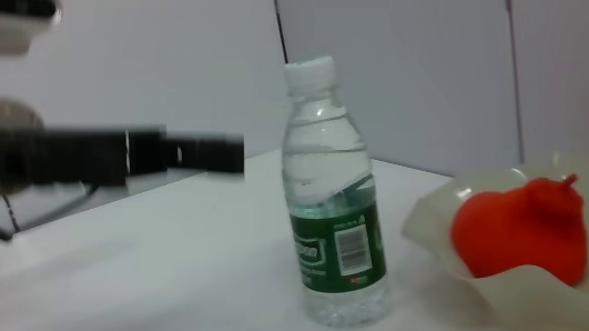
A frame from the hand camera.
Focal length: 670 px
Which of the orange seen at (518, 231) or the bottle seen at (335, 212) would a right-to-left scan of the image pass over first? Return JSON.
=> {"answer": "the orange"}
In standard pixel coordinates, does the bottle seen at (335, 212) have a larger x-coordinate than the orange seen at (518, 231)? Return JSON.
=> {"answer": "no"}
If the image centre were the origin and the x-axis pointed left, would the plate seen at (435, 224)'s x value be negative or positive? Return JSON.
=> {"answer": "negative"}
